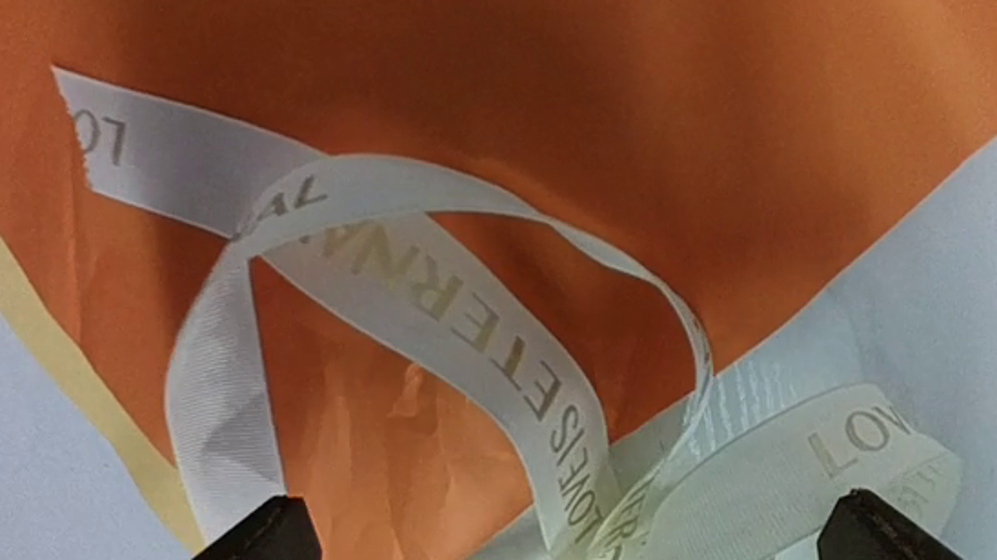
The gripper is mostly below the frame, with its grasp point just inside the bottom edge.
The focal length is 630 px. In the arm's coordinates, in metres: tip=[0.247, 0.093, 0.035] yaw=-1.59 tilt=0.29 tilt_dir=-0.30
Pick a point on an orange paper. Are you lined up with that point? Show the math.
Orange paper: pixel (717, 20)
Where the gripper would land: (570, 461)
Error right in the image: about 0.031 m
Error up in the image: about 0.086 m
Image right, in the arm's axes = (cos(yaw), sin(yaw)) = (cos(-1.59), sin(-1.59)) = (-0.019, -1.000)
Image up, in the arm's axes = (-sin(yaw), cos(yaw)) = (1.000, -0.019)
Move = error right * image right + error up * image up = 0.031 * (-0.019, -1.000) + 0.086 * (1.000, -0.019) = (0.085, -0.033) m
New position = tip + move = (0.247, 0.093) + (0.085, -0.033) = (0.332, 0.060) m
Length of the move = sqrt(0.085^2 + (-0.033)^2) = 0.091 m
Lined up (within 0.02 m)? 0.091 >= 0.02, so no
